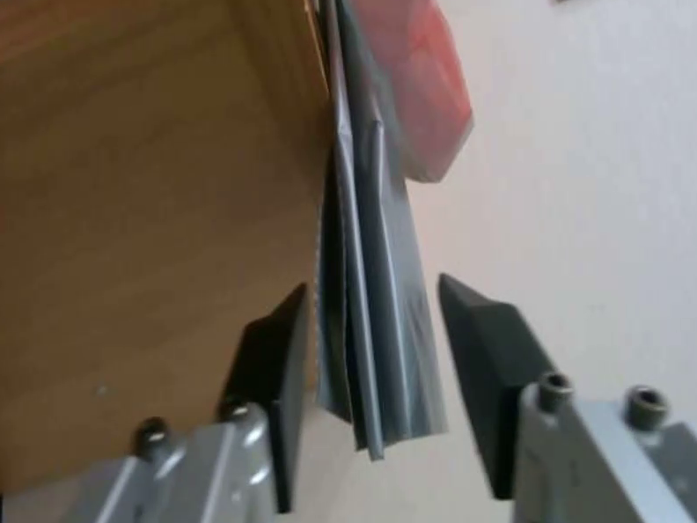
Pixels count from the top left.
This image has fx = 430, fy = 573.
In this picture, how far from the camera is the bag near column 379, row 241 in cm?

Around 11.3 cm.

In this picture, how far from the camera is the point at column 677, row 290 in cm?

Around 34.4 cm.

In this picture, how far from the camera is the point at column 667, row 39 in cm?

Around 39.8 cm.

In this picture, how far from the camera is the point at column 20, row 122 in cm?

Around 9.2 cm.

In this picture, how far from the camera is the point at column 385, row 309 in cm?

Around 11.2 cm.

In this picture, how far from the camera is the point at column 663, row 170 in cm?

Around 37.0 cm.

How far away from the viewer does the point at column 171, row 186 sit in cm?

Around 12.2 cm.

